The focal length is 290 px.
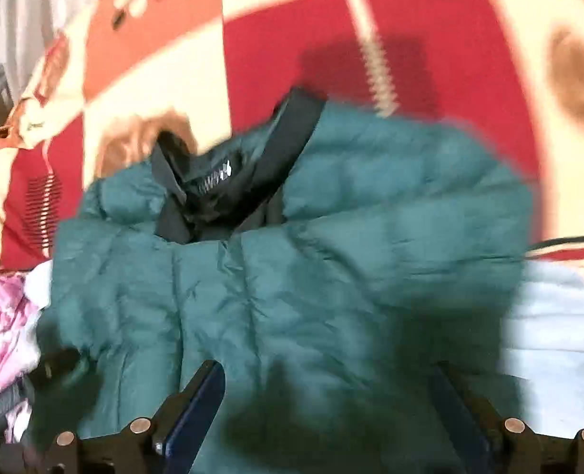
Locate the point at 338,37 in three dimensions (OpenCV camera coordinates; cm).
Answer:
(3.4, -17.9, 21.5)

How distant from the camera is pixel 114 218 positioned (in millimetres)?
271

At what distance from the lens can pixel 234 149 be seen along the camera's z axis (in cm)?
23.3

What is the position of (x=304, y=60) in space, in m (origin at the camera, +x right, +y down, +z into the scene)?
(0.007, -0.158, 0.228)

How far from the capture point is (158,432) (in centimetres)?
6.1

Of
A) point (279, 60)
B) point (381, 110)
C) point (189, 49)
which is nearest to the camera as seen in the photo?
point (381, 110)

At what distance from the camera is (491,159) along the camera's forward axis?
0.531 ft

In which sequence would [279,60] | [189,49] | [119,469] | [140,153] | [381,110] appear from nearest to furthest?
[119,469] < [381,110] < [279,60] < [189,49] < [140,153]

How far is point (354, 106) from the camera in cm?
20.1

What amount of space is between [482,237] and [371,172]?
83mm

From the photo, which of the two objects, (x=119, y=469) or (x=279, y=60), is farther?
(x=279, y=60)

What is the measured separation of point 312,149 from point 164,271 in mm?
137

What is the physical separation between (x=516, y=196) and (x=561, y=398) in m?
0.156

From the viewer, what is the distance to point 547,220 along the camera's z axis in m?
0.174

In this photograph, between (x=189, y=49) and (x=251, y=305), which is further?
(x=189, y=49)

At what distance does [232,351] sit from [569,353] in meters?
0.247

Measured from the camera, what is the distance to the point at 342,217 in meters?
0.189

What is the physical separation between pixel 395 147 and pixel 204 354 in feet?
0.595

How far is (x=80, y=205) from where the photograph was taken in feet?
0.952

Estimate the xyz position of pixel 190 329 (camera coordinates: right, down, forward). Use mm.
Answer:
(-66, 57, 176)

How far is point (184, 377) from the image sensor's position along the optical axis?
15.8 cm

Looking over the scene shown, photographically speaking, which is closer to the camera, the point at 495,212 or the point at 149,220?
the point at 495,212

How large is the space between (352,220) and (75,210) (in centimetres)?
40.5
